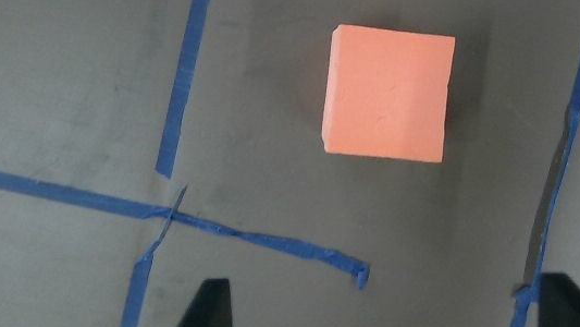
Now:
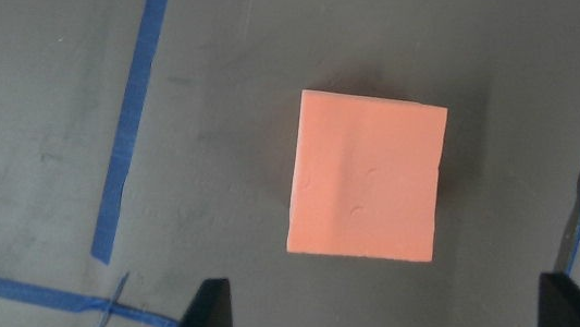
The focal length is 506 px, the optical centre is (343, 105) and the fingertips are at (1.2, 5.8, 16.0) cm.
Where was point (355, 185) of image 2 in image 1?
[380, 99]
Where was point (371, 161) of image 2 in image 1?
[393, 80]
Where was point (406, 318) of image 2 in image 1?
[419, 227]
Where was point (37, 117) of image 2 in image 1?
[111, 54]
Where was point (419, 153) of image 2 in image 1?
[432, 73]
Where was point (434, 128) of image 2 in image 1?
[444, 53]
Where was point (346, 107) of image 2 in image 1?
[373, 37]
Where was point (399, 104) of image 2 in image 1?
[416, 35]
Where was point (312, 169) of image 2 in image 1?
[346, 85]
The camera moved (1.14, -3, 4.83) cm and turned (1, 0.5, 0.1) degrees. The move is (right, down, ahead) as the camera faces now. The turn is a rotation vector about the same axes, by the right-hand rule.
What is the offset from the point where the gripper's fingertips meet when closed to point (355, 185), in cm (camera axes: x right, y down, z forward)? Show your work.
In image 1: (380, 99)
Lens distortion: small
Corrected for the turn = (380, 99) rotated by (-1, -0.5, -0.1) degrees = (376, 108)
Disparity in y = 108 − 185 = -77 px
Pixels from centre = 108 − 105 = 3 px
Depth = (focal length × move down − pixels from centre × move ahead) / disparity = (506 × (-3) − 3 × 4.83) / (-77) = (-1518 − 14.49) / (-77) = -1532.49 / (-77) = 19.9 cm
Right of the camera = (x − centre x) × depth / focal length = (355 − 343) × 19.9 / 506 = 0.5 cm
Down from the camera = (y − centre y) × depth / focal length = (185 − 105) × 19.9 / 506 = 3.1 cm
From the fingertips = (right, down, depth) − fingertips = (0.5, 3.1, 19.9) − (1.2, 5.8, 16.0) = (-0.7, -2.7, 3.9) cm
Between the fingers? no
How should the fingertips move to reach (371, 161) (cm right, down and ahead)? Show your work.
In image 1: (393, 80)
Lens distortion: small
Corrected for the turn = (393, 80) rotated by (-1, -0.5, -0.1) degrees = (388, 89)
Disparity in y = 89 − 161 = -72 px
Pixels from centre = 89 − 105 = -16 px
Depth = (focal length × move down − pixels from centre × move ahead) / disparity = (506 × (-3) − (-16) × 4.83) / (-72) = (-1518 − (-77.28)) / (-72) = -1440.72 / (-72) = 20.0 cm
Right of the camera = (x − centre x) × depth / focal length = (371 − 343) × 20.0 / 506 = 1.1 cm
Down from the camera = (y − centre y) × depth / focal length = (161 − 105) × 20.0 / 506 = 2.2 cm
From the fingertips = (right, down, depth) − fingertips = (1.1, 2.2, 20.0) − (1.2, 5.8, 16.0) = (-0.1, -3.6, 4.0) cm
Between the fingers? no
